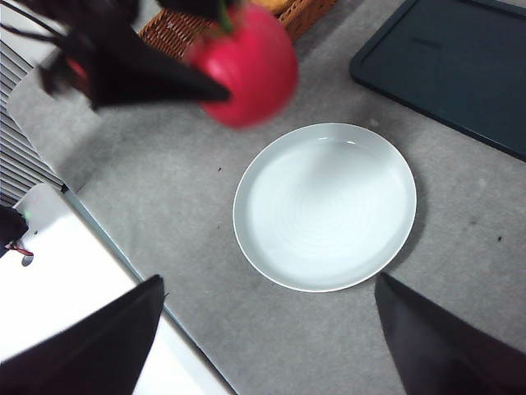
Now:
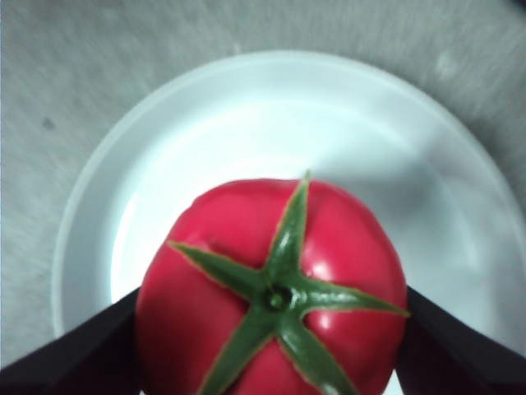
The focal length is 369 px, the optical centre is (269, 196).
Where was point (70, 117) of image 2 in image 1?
[229, 164]
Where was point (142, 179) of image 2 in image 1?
[263, 178]
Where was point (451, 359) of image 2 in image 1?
on the gripper
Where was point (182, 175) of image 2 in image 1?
[279, 174]
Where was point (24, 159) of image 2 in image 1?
[208, 183]
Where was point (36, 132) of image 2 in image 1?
[214, 172]
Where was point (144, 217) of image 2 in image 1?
[264, 192]
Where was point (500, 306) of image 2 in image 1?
[406, 190]
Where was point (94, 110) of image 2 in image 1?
[239, 160]
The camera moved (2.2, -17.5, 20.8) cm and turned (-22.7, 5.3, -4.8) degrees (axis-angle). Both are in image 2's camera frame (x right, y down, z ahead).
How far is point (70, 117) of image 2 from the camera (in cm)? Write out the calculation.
Match in image 1: (229, 164)
Lens distortion: small
Without the rotation = (229, 164) rotated by (22.7, -5.3, 4.8) degrees = (196, -5)
Disparity in x = 196 - 70 = 126 px
Pixels from centre = 196 - 269 = -73 px
Depth = (focal length * move right - pixels from centre * move ahead) / disparity = (369 * 2.2 - (-73) * 20.8) / 126 = (811.8 - (-1518.4)) / 126 = 2330.2 / 126 = 18.5 cm
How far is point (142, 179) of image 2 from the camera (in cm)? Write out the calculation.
Match in image 1: (263, 178)
Lens distortion: small
Without the rotation = (263, 178) rotated by (22.7, -5.3, 4.8) degrees = (234, 17)
Disparity in y = 17 - 179 = -162 px
Pixels from centre = 17 - 196 = -179 px
Depth = (focal length * move down - pixels from centre * move ahead) / disparity = (369 * (-17.5) - (-179) * 20.8) / (-162) = (-6457.5 - (-3723.2)) / (-162) = -2734.3 / (-162) = 16.9 cm
